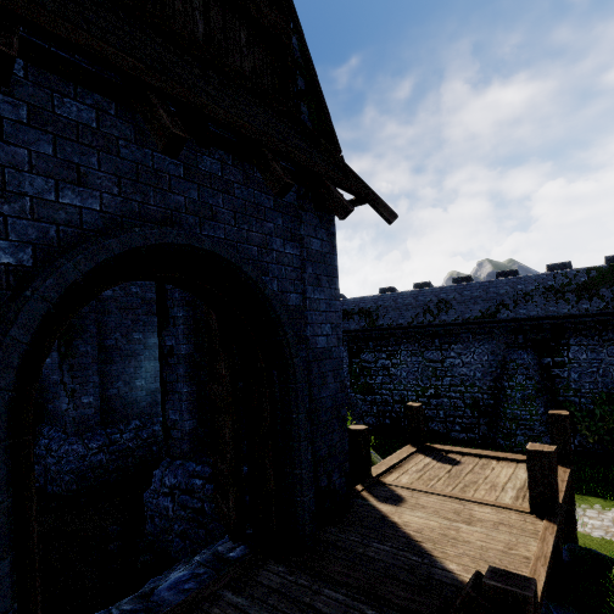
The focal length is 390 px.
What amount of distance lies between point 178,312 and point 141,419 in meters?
6.55

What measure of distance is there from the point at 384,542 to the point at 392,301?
25.2 meters

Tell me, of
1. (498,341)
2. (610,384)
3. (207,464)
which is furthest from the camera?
(498,341)

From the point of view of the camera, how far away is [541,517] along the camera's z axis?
5760 millimetres

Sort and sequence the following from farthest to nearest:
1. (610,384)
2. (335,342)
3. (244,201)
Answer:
(610,384) > (335,342) > (244,201)

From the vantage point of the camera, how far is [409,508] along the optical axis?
20.1 ft

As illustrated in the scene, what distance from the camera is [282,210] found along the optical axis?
5.53m

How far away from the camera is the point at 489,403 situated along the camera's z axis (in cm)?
2595

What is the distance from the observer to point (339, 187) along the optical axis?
17.6ft

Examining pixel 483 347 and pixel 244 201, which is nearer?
pixel 244 201

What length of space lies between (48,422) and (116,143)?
11868 millimetres

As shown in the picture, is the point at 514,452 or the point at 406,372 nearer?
the point at 514,452

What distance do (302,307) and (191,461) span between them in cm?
402

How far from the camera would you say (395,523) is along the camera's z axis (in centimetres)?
562

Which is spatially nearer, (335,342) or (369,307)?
(335,342)

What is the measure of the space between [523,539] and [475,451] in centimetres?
424

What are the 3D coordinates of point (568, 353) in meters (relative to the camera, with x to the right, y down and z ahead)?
(14.95, 2.82, 23.78)

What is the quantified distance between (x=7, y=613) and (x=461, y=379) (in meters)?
27.8

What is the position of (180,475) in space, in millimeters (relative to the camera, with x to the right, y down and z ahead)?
(-2384, 3179, 6927)

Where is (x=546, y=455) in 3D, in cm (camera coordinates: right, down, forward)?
(341, 215, 578)

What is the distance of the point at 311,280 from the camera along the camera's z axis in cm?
587

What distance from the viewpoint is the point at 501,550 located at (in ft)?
16.0

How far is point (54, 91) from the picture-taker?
10.4 feet
